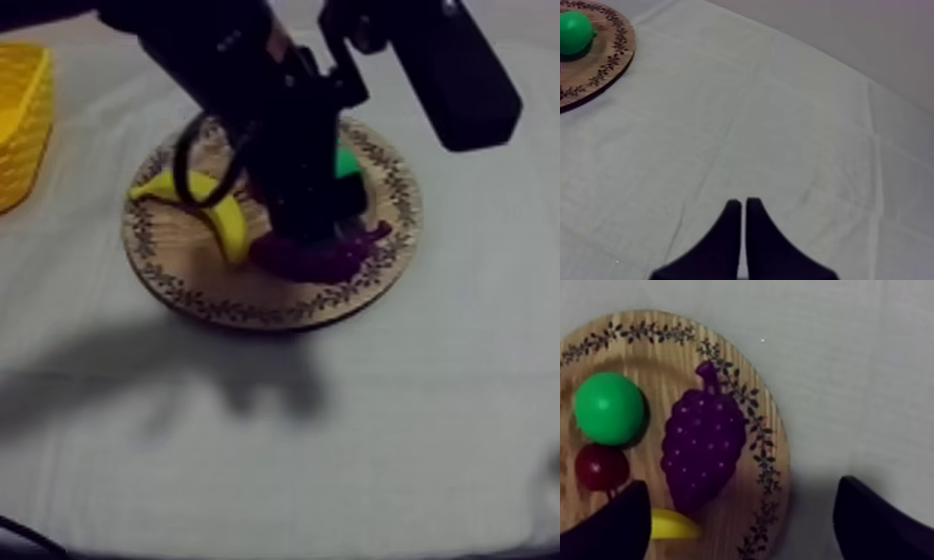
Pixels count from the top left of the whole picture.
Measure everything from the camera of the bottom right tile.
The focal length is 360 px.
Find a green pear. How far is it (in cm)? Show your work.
Pixel: (609, 406)
Edges: (609, 371), (609, 445)
Span in pixels = 445 - 371 = 74 px
Actual span ≈ 6.7 cm
Distance from the camera = focal length * actual span / span in pixels = 360 * 6.7 / 74 = 32.6 cm
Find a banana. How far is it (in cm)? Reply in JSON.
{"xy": [671, 524], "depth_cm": 31.5}
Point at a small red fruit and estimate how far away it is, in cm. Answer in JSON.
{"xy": [601, 467], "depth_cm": 31.9}
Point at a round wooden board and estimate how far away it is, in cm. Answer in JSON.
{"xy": [647, 330], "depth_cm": 35.8}
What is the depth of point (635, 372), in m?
0.358
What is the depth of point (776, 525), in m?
0.309
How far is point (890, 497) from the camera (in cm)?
30.4
